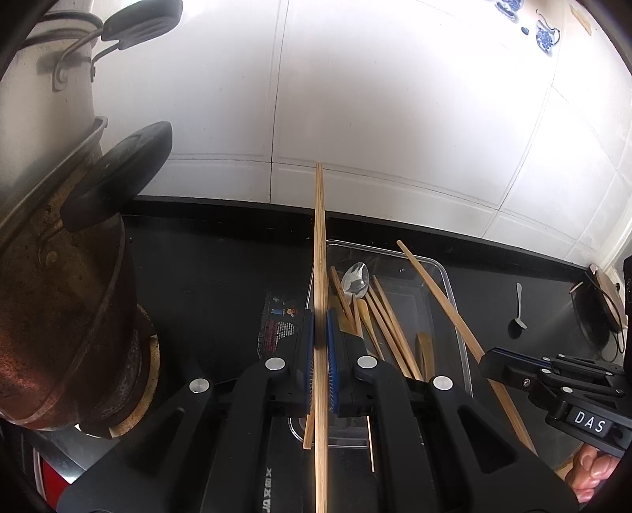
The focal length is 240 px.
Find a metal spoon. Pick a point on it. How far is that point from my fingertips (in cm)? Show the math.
Where the fingertips would meet: pixel (314, 323), depth ≈ 13.1 cm
Metal spoon: pixel (354, 282), depth ≈ 32.8 cm
Forward = object depth − fingertip depth = 32.8 − 13.1 = 19.7 cm
Right of the fingertips ≈ 5.4 cm
Down from the fingertips ≈ -0.5 cm
Distance = √(forward² + right² + down²) = √(19.7² + 5.4² + (-0.5)²) = 20.4 cm
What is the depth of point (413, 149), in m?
0.37
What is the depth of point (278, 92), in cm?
31.7
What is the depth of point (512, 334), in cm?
31.6
